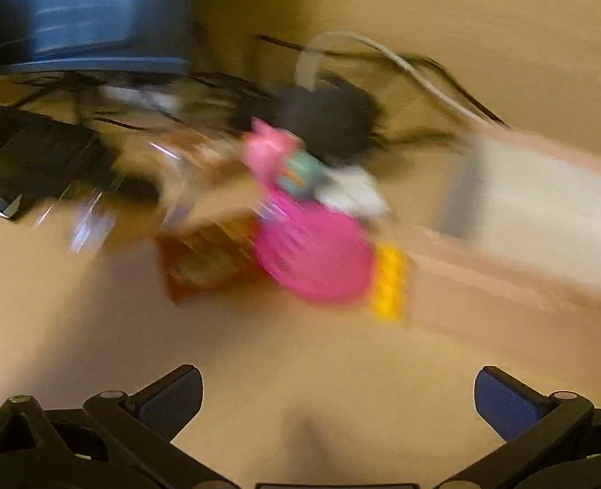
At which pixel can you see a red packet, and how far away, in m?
(209,256), 0.289 m

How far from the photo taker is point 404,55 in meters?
0.406

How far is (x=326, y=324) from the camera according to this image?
10.55 inches

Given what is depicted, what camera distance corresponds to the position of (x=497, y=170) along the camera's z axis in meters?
0.353

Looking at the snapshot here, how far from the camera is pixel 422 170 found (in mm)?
413

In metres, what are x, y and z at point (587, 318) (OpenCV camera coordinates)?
(0.160, 0.039, 0.193)

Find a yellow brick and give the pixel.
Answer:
(388,281)

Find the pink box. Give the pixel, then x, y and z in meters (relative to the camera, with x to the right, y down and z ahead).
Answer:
(568, 228), at (0.248, -0.019, 0.336)

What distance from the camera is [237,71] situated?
1.732 feet

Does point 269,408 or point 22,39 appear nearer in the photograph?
point 269,408

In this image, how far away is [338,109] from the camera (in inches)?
13.36

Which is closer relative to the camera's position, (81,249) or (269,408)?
(269,408)

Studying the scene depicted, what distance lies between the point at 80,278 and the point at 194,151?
0.535 feet

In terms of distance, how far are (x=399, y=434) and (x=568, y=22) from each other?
1.238ft

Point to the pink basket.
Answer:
(315,250)

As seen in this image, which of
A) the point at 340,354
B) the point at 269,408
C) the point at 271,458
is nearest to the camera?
the point at 271,458

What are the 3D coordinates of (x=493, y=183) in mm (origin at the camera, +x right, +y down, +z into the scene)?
(178, -59, 361)

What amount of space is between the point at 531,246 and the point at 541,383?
5.33 inches

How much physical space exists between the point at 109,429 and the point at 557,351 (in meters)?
0.248

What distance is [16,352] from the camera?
24.9cm

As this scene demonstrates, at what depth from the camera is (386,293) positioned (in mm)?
257
